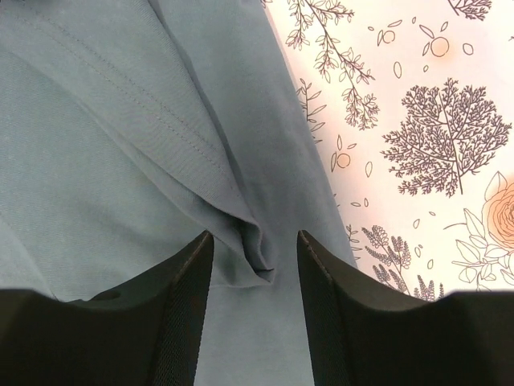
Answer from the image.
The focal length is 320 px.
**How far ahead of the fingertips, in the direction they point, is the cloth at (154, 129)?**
around 3.7 cm

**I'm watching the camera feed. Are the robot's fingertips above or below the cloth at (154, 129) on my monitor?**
below

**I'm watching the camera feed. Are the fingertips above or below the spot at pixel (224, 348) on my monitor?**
above

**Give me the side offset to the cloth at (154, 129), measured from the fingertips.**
left: 4.7 cm

